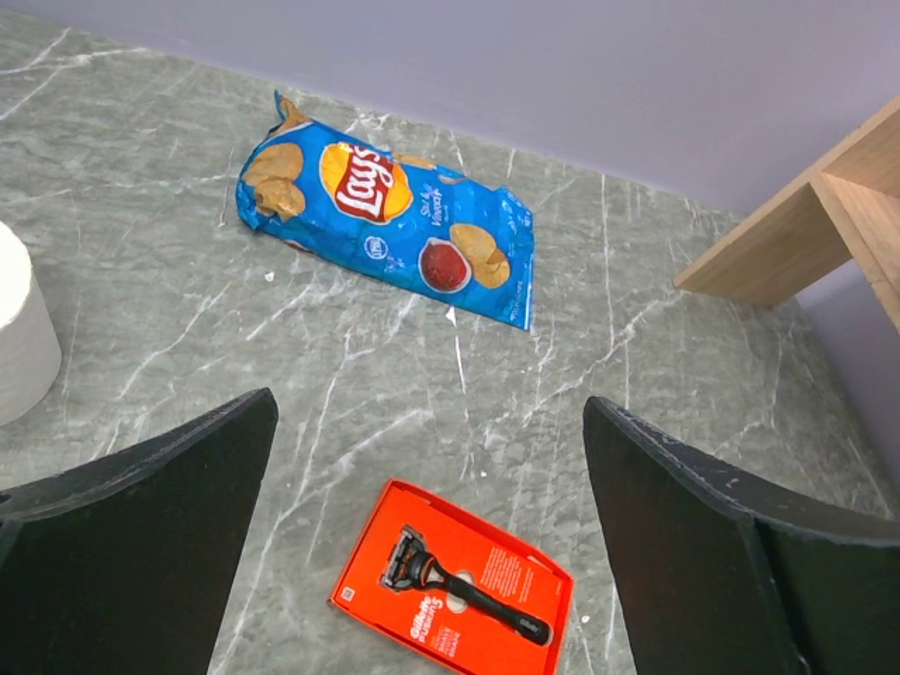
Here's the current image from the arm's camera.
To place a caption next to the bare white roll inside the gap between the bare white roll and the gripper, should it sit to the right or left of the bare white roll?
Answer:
right
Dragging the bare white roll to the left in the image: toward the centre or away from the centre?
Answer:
away from the centre
